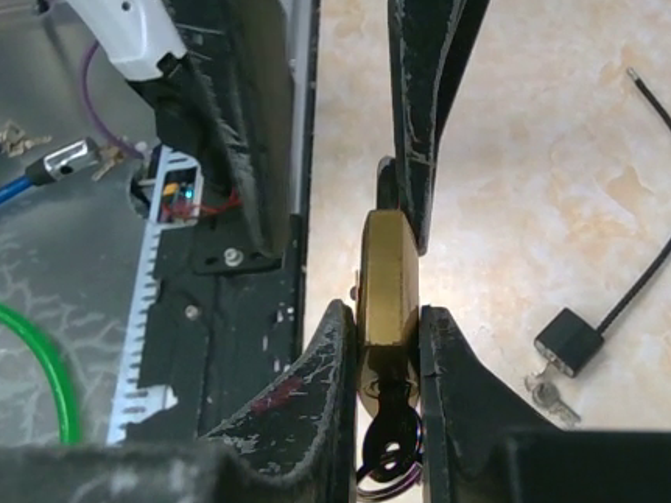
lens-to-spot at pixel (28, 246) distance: 23in.
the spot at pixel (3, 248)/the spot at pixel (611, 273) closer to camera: The spot at pixel (611, 273).
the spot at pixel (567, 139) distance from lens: 20in.
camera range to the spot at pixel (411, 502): 16in.
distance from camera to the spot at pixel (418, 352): 5in.
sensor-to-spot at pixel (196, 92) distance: 17in.
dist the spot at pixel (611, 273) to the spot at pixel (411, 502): 8in.
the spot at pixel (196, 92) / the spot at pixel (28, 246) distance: 9in.
